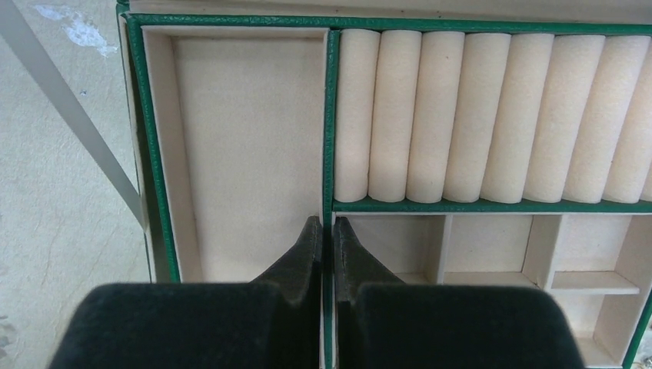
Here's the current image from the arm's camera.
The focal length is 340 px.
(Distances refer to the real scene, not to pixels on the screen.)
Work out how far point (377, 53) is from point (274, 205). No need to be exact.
3 inches.
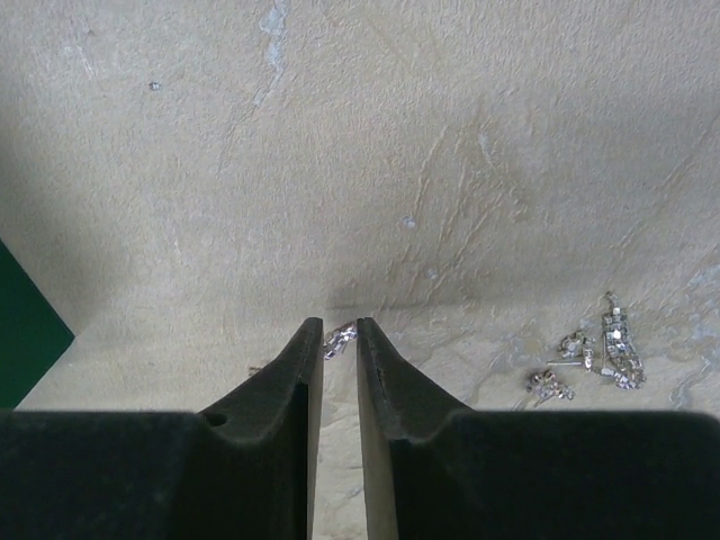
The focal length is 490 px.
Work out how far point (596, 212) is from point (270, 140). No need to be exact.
4 inches.
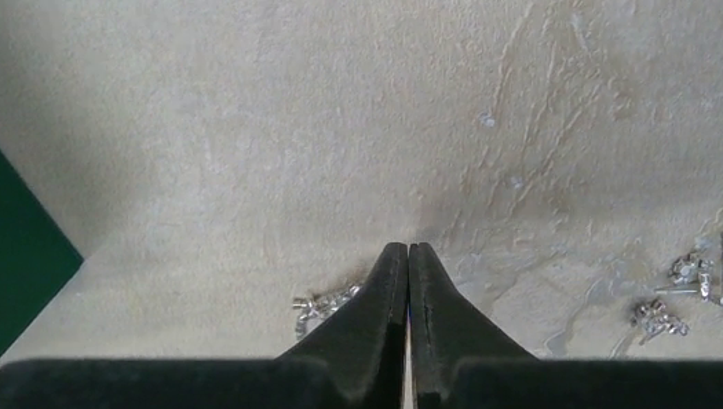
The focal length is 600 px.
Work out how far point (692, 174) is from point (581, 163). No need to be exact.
1 inch.
